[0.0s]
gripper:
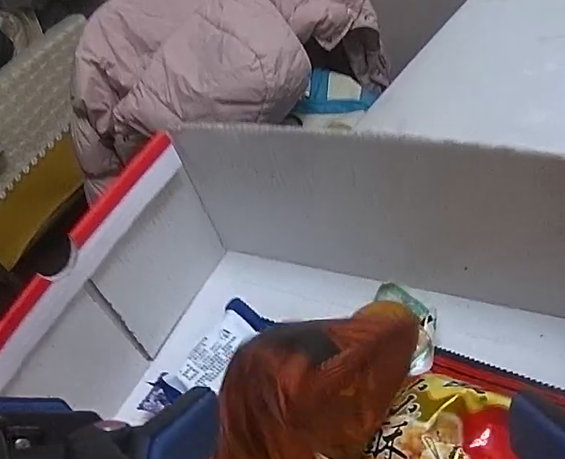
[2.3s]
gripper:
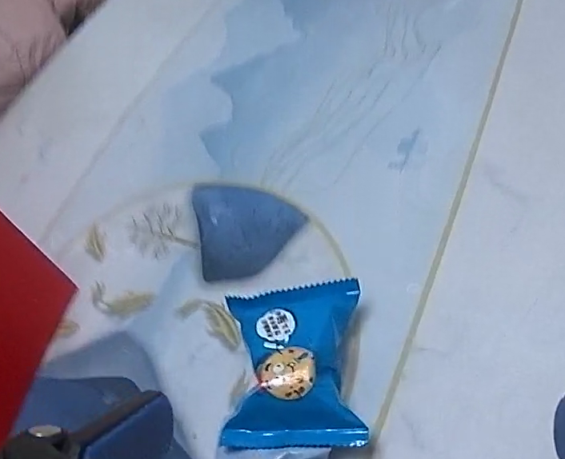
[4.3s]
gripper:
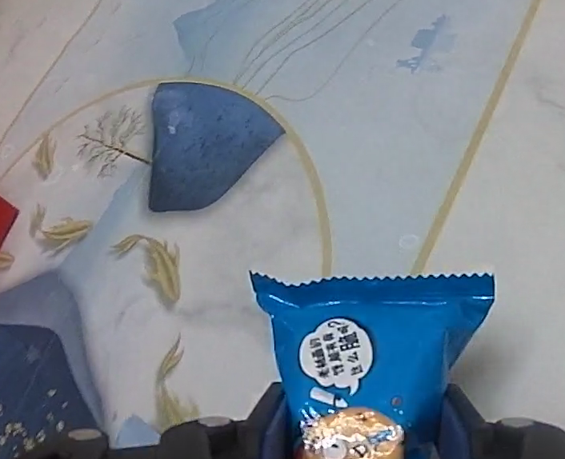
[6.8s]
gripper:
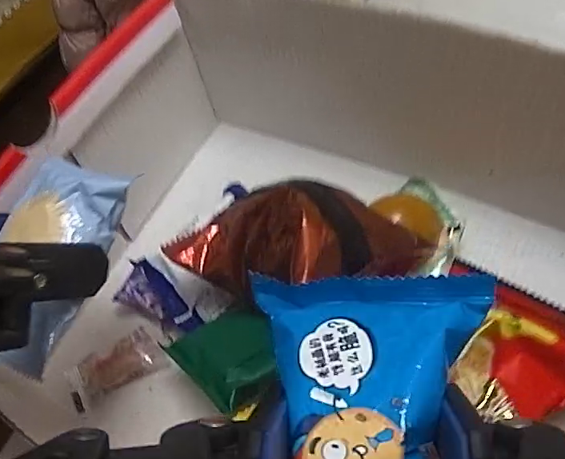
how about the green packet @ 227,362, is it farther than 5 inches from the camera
Yes.
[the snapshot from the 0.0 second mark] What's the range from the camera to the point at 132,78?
38.0 inches or so.
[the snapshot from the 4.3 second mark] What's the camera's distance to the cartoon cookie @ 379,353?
Looks like 5.2 inches.
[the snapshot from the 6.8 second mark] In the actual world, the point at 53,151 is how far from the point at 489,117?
8.0 inches
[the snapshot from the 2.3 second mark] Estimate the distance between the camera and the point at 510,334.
Roughly 10.5 inches from the viewpoint.
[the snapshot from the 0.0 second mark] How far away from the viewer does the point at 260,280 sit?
Estimated at 15.4 inches.
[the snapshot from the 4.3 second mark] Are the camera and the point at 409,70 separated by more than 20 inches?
No.
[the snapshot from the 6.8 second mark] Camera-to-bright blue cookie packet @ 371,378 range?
Around 5.1 inches.
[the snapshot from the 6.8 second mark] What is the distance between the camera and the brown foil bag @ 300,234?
Estimated at 8.7 inches.
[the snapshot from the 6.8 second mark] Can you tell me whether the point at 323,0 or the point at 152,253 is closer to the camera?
The point at 323,0 is nearer.
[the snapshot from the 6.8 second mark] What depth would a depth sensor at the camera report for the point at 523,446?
Approximately 3.3 inches.
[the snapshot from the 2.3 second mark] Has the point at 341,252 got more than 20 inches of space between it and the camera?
No.
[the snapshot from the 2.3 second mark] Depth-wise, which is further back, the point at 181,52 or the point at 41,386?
The point at 181,52 is more distant.
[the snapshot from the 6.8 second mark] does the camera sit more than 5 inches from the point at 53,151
Yes.
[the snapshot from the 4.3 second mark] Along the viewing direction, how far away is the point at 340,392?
Somewhere near 5.1 inches.
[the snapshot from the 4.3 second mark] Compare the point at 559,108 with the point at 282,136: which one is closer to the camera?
That would be the point at 559,108.
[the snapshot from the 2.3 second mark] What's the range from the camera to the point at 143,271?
Estimated at 14.7 inches.
